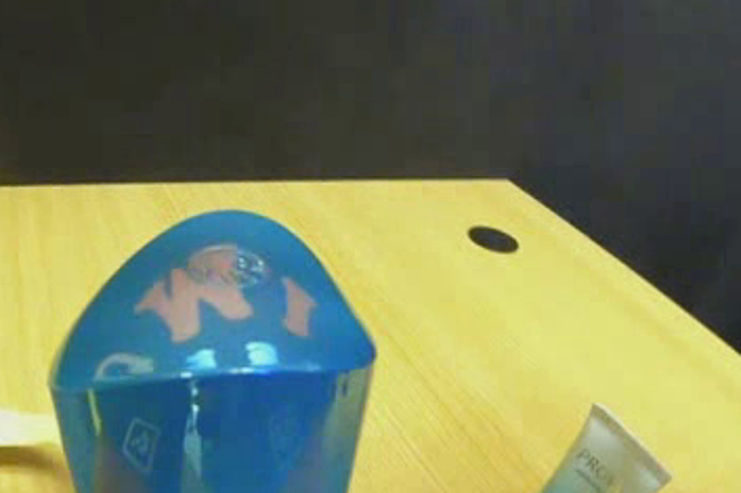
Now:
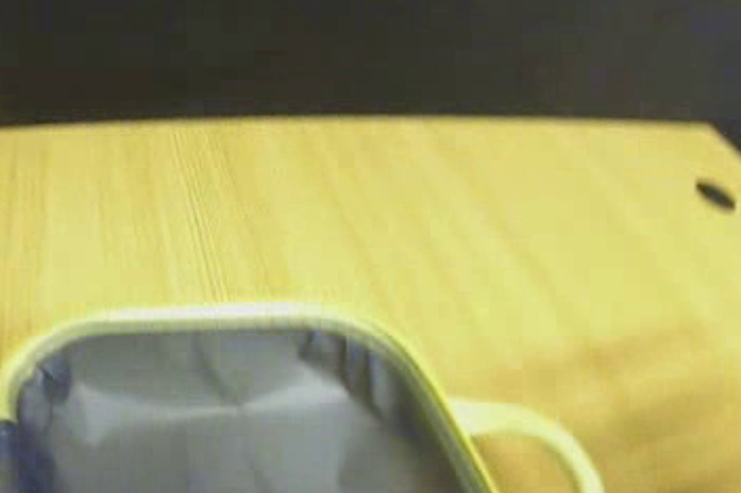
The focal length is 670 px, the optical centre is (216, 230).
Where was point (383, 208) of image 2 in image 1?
[56, 252]
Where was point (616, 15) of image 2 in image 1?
[318, 42]
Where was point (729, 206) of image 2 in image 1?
[509, 249]
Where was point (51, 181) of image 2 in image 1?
out of view
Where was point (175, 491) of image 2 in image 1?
out of view
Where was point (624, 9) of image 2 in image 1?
[326, 34]
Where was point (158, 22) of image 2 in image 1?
out of view
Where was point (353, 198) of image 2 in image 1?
[29, 243]
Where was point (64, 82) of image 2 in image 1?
out of view
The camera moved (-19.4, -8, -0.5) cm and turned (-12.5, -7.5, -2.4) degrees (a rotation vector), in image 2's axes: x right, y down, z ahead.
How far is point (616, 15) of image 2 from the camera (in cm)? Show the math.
Same point in image 1: (318, 42)
Lens distortion: too large to triangulate
Estimated depth ≈ 51.0 cm
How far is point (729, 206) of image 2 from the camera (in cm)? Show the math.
Same point in image 1: (509, 249)
Lens distortion: too large to triangulate
Estimated depth ≈ 60.3 cm
